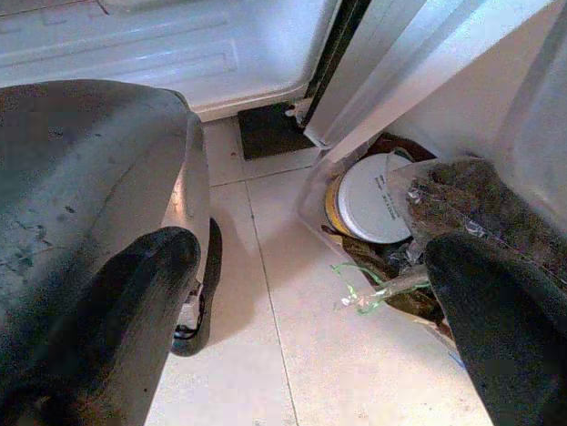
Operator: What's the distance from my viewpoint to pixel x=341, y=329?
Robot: 54 cm
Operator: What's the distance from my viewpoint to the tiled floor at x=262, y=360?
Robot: 54 cm
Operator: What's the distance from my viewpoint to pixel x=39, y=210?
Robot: 9 cm
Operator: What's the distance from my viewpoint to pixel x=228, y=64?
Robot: 40 cm
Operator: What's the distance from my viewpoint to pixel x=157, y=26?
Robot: 40 cm
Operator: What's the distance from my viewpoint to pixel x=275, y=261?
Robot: 55 cm
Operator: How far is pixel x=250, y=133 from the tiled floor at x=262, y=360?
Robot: 33 cm
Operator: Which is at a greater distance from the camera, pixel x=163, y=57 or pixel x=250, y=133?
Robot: pixel x=250, y=133
